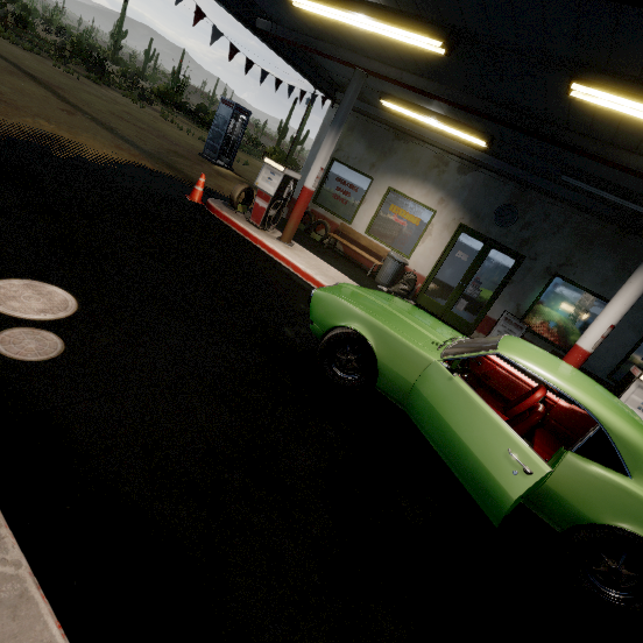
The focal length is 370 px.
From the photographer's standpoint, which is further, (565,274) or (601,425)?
(565,274)

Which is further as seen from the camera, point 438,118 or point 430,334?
point 438,118

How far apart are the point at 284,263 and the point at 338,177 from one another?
566 cm

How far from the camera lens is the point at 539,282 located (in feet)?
30.7

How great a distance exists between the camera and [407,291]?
1075 centimetres

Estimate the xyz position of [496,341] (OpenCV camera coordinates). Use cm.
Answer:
(193, 22, 405)

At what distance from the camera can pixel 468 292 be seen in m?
10.4

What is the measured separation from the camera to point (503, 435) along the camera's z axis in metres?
3.07

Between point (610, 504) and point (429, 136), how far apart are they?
9926mm

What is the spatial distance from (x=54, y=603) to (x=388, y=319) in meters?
3.52

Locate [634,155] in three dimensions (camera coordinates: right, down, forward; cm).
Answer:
(453, -240, 528)

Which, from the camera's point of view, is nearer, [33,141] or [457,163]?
[33,141]

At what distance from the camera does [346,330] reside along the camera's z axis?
4.24 meters

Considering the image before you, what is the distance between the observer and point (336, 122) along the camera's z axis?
7924mm

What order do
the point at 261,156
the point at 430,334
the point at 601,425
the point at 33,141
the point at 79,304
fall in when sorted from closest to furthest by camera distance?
the point at 601,425, the point at 79,304, the point at 430,334, the point at 33,141, the point at 261,156

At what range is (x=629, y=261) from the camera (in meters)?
8.38

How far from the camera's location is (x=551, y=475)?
326cm

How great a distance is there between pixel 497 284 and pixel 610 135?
5.11 meters

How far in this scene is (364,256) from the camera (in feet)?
39.0

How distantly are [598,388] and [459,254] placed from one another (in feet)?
23.6

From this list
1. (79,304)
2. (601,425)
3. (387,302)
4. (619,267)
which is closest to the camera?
(601,425)

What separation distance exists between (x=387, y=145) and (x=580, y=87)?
304 inches

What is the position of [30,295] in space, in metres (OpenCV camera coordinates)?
(-2.58, -0.23, 3.39)
